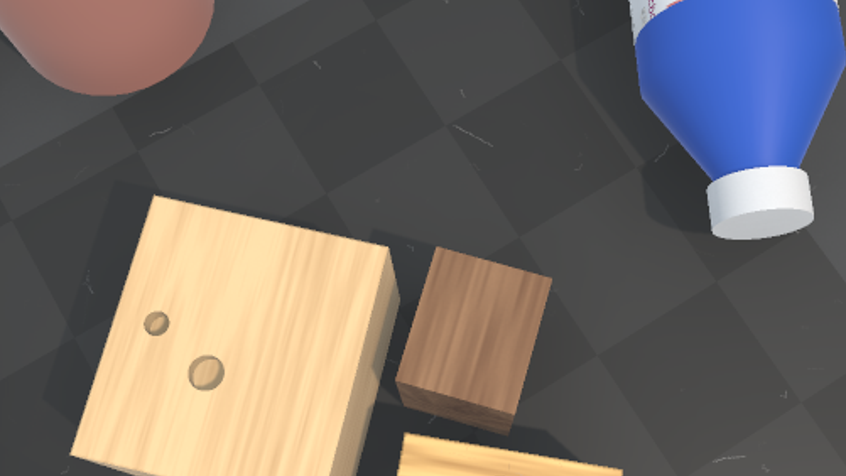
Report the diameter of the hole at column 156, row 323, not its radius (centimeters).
0.7 cm.
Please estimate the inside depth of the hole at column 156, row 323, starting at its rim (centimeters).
0.7 cm.
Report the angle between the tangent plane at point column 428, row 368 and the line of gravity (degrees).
90°.
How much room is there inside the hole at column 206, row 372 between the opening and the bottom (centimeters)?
0.6 cm.
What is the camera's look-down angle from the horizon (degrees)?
73°.
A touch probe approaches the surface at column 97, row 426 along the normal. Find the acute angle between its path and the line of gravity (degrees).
0°.
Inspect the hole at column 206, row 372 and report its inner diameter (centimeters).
1.0 cm.
